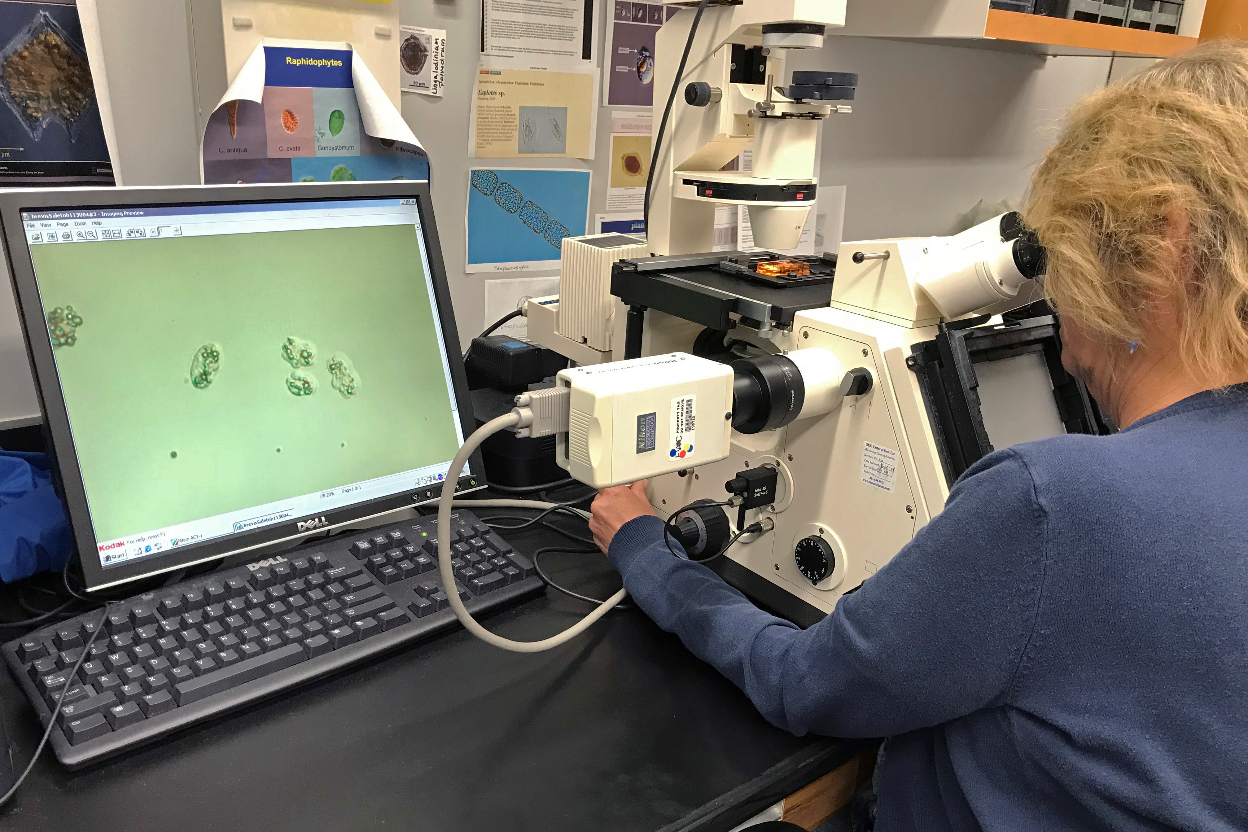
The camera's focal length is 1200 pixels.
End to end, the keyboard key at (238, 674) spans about 11.1 cm.
